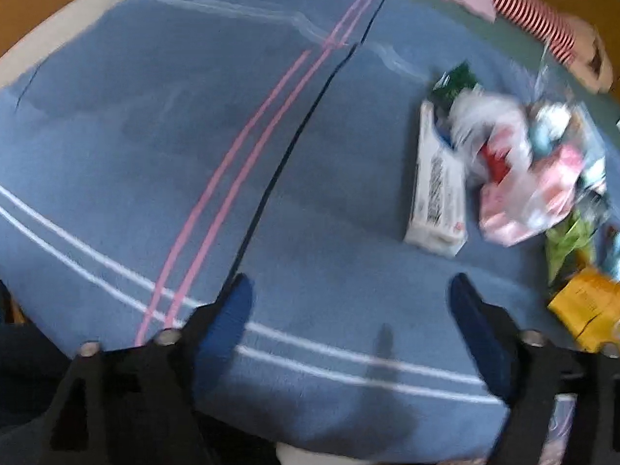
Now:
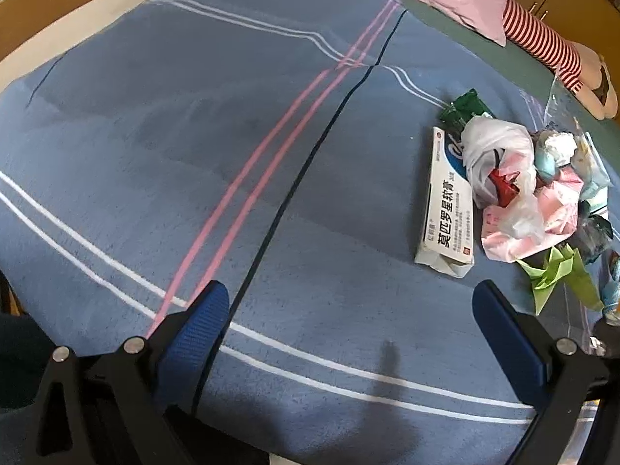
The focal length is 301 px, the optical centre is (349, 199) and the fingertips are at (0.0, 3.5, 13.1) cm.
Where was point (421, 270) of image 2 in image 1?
[413, 249]
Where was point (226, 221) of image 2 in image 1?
[213, 209]
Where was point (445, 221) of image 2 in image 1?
[435, 199]
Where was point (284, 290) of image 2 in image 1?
[274, 275]
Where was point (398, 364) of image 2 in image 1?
[392, 346]
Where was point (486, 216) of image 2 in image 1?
[484, 195]
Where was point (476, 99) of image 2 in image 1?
[468, 72]
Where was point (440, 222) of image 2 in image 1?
[430, 199]
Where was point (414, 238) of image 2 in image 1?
[404, 216]
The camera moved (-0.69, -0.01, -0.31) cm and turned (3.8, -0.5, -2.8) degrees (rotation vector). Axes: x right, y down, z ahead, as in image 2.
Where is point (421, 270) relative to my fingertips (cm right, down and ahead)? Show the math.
In image 1: (413, 249)
Lens distortion: small
Without the rotation = (413, 249) rotated by (-3.8, 0.5, 2.8) degrees = (414, 273)
Disparity in x = 414 − 421 = -7 px, too small to triangulate
Depth by eye ≈ 19.6 cm
Right of the camera ≈ 4.9 cm
Down from the camera ≈ 4.8 cm
Offset = (right, down, depth) − fingertips = (4.9, 4.8, 19.6) − (0.0, 3.5, 13.1) = (4.9, 1.3, 6.5) cm
If I closed now, would that point be between the fingertips? no
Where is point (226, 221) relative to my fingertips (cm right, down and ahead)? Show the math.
In image 1: (213, 209)
Lens distortion: too large to triangulate
Depth by eye ≈ 16.6 cm
Right of the camera ≈ -7.2 cm
Down from the camera ≈ 1.3 cm
Offset = (right, down, depth) − fingertips = (-7.2, 1.3, 16.6) − (0.0, 3.5, 13.1) = (-7.2, -2.2, 3.5) cm
If I closed now, would that point be between the fingertips? no
